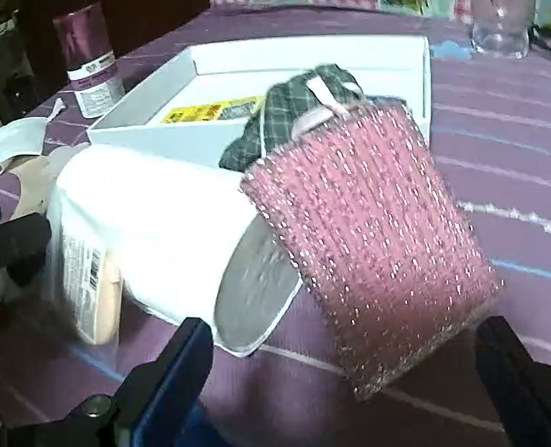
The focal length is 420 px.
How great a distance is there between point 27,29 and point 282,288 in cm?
158.1

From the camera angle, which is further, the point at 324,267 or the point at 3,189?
the point at 3,189

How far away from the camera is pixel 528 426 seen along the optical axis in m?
0.067

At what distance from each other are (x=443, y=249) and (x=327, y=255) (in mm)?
49

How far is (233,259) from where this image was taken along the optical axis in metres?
0.155

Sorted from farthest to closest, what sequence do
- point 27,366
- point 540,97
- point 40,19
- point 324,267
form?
point 40,19, point 540,97, point 27,366, point 324,267

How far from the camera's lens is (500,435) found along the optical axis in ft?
0.410

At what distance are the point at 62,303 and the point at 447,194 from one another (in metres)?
0.207

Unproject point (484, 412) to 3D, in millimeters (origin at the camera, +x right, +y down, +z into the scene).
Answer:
(78, 75, 134)

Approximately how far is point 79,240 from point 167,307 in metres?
0.062

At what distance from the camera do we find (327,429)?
14.6 centimetres

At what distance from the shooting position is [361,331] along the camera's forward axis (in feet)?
0.479

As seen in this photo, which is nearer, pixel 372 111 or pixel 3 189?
pixel 372 111

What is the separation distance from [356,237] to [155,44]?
65.4 cm

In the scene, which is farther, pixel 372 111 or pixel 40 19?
pixel 40 19

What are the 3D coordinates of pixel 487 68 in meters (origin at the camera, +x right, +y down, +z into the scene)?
(0.220, -0.167, 0.376)

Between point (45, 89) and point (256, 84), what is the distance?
1348mm

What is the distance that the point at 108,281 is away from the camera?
17.9cm

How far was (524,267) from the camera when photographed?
182mm

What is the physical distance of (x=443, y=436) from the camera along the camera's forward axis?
0.132 metres

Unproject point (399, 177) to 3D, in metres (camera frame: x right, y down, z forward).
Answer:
(0.049, -0.018, 0.157)

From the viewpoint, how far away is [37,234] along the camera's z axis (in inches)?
7.78

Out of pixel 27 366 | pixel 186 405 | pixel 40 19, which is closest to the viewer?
pixel 186 405
